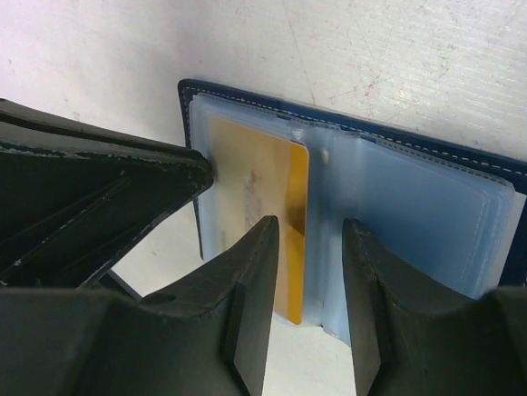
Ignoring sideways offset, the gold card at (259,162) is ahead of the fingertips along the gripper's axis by 3 cm.
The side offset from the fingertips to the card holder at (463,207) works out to 5 cm to the right.
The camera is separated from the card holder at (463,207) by 12 cm.
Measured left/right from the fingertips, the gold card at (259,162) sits 2 cm to the left.
